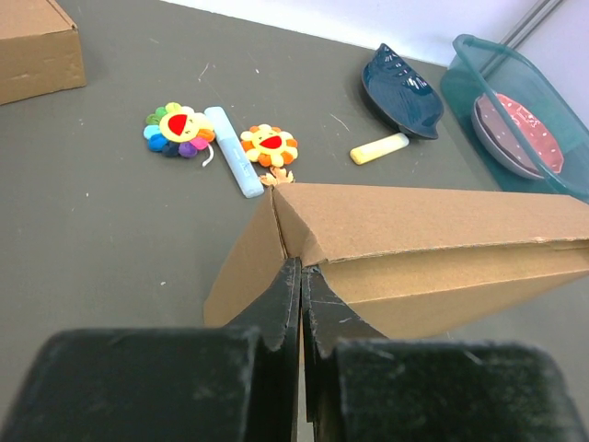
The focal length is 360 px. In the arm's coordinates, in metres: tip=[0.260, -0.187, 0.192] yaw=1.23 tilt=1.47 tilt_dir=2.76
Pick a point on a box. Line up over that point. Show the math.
Box: pixel (424, 261)
Where the gripper would land: (301, 268)
Error right in the image ≈ 0.075 m
Error up in the image ≈ 0.024 m
Image right, in the arm's axes = (cos(yaw), sin(yaw)) = (cos(1.23), sin(1.23)) = (0.334, 0.942)
Image up, in the arm's axes = (-sin(yaw), cos(yaw)) = (-0.942, 0.334)
Move = error right × image right + error up × image up = 0.075 × (0.334, 0.942) + 0.024 × (-0.942, 0.334) = (0.002, 0.079) m
Goal = tip + move = (0.260, -0.187) + (0.002, 0.079) = (0.262, -0.108) m
Distance to move = √(0.002² + 0.079²) = 0.079 m
Already lined up (within 0.02 m)? 0.079 ≥ 0.02, so no
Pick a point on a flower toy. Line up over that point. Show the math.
Flower toy: pixel (177, 131)
Where the gripper would land: (301, 268)
Error right in the image ≈ -0.073 m
Error up in the image ≈ 0.218 m
Image right, in the arm's axes = (cos(yaw), sin(yaw)) = (cos(1.23), sin(1.23)) = (0.334, 0.942)
Image up, in the arm's axes = (-sin(yaw), cos(yaw)) = (-0.942, 0.334)
Move = error right × image right + error up × image up = -0.073 × (0.334, 0.942) + 0.218 × (-0.942, 0.334) = (-0.230, 0.004) m
Goal = tip + move = (0.260, -0.187) + (-0.230, 0.004) = (0.030, -0.183) m
Distance to move = √((-0.230)² + 0.004²) = 0.230 m
Already lined up (within 0.02 m)? 0.230 ≥ 0.02, so no
